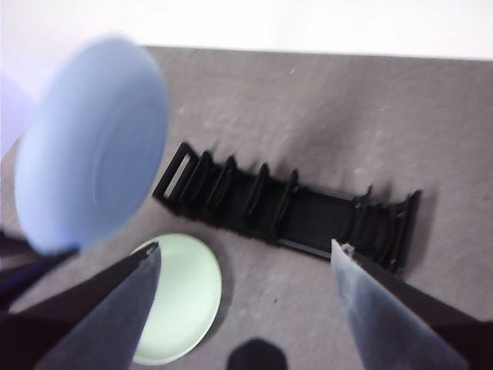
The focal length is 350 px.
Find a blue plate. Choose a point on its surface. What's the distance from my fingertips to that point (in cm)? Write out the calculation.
Where the fingertips would meet: at (252, 250), depth ≈ 13.4 cm
Blue plate: at (93, 142), depth ≈ 27.4 cm
Forward = object depth − fingertip depth = 27.4 − 13.4 = 14.0 cm
Right of the fingertips ≈ -12.5 cm
Down from the fingertips ≈ -5.9 cm
Straight-line distance = √(forward² + right² + down²) = √(14.0² + (-12.5)² + (-5.9)²) = 19.7 cm
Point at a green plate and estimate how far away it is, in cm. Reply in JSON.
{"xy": [181, 296], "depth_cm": 56.7}
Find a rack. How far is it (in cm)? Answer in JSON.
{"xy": [285, 203], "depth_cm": 57.0}
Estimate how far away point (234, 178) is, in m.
0.628
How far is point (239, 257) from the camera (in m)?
0.576
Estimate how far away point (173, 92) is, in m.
0.816
